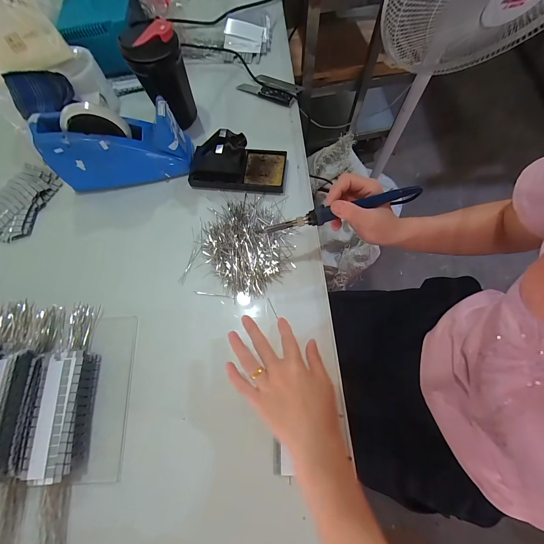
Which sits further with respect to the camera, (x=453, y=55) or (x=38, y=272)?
(x=453, y=55)

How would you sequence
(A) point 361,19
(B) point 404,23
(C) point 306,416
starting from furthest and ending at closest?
(A) point 361,19, (B) point 404,23, (C) point 306,416

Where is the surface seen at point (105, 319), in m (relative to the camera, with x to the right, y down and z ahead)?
(-0.242, 0.070, 0.387)

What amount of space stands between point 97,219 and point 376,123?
1364mm

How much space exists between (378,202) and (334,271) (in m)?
0.508

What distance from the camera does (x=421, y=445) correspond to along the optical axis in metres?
0.386

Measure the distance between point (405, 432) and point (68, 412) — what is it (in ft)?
1.517

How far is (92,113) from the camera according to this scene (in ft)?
1.211

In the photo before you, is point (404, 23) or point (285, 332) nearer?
point (285, 332)

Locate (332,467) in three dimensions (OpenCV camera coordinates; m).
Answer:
(0.054, 0.175, 0.238)

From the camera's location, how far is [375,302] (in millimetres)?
578

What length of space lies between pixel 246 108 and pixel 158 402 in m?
0.533

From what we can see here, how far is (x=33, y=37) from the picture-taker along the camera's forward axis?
1.342ft

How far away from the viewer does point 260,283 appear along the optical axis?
39.7 centimetres

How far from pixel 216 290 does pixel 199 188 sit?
187 millimetres

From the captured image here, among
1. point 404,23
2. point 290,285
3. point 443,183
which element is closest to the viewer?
point 290,285

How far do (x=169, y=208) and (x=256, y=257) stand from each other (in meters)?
0.180

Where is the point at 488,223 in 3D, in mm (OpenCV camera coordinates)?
(312, -70, 383)

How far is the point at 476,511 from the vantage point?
358 mm

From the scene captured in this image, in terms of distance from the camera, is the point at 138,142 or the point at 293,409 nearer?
the point at 293,409

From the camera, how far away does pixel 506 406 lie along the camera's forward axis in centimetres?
25.6

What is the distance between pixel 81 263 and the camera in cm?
42.4

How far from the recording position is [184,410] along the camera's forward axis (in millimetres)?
355
